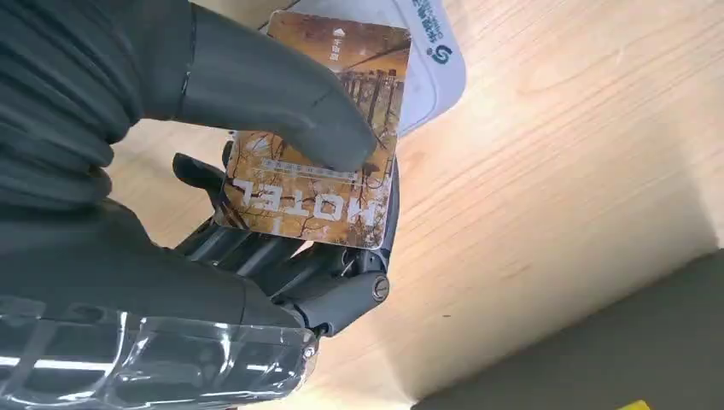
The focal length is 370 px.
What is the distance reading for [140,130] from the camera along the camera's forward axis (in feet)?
0.671

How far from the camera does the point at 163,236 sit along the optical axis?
25.4 centimetres

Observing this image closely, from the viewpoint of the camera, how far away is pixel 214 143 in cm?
21.6

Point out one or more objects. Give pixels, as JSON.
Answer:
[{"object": "white sensor", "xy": [426, 62]}, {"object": "card", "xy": [294, 184]}]
